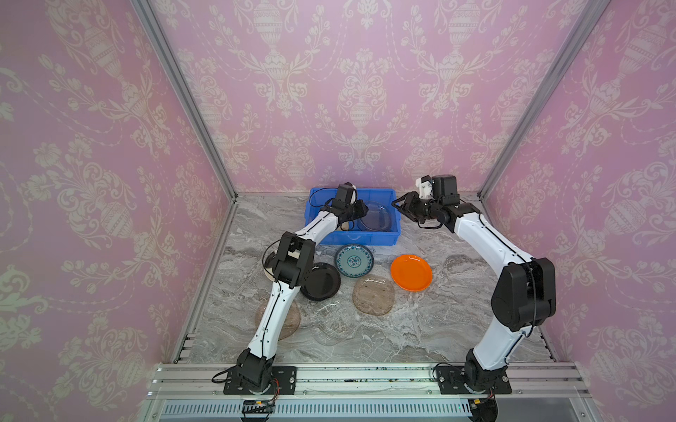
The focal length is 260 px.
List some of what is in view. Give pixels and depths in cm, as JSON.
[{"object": "black round plate", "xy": [316, 281], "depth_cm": 93.7}]
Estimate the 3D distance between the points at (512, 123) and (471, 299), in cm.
67.4
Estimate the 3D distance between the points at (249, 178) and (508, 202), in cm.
114.4
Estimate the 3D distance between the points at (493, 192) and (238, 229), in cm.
116.0
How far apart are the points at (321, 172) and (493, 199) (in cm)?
80.8
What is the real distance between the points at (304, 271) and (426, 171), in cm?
77.1
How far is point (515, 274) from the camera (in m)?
0.472
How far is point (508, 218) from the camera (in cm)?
109.8
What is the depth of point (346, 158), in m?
1.116
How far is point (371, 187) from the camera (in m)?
1.252
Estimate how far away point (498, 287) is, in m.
0.515
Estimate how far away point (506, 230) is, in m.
1.112
